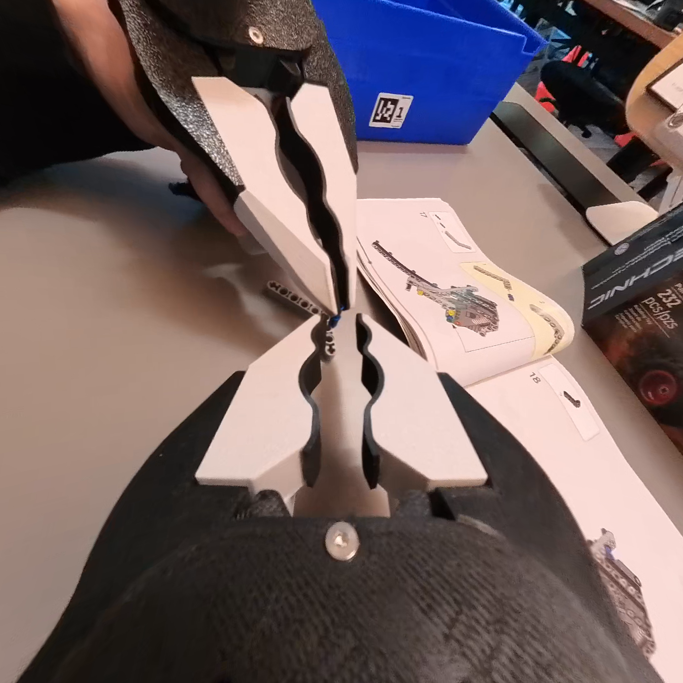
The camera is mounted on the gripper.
1. Can you tell me which is farther away, the surface at x=493, y=273 or the grey holed beam located at x=292, y=298?
The surface at x=493, y=273.
2. Find the real distance, not the image one, between the surface at x=338, y=73 and the grey holed beam located at x=292, y=298. (in m)
0.118 m.
3. Is the surface at x=181, y=317 more than 0.41 m from where the picture was taken?
No.
4. Is the surface at x=484, y=239 in excess of 0.1 m from the lens?
Yes.
